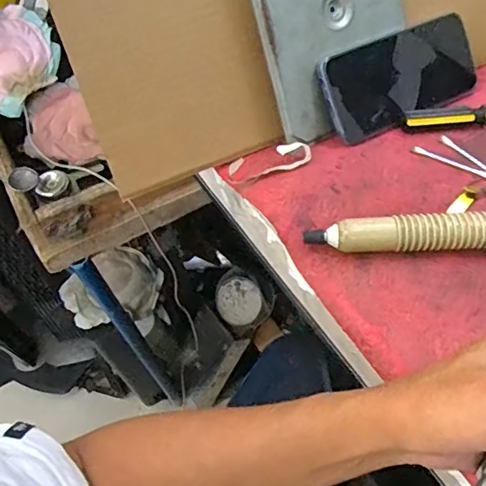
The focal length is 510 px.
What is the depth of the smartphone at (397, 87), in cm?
47.2
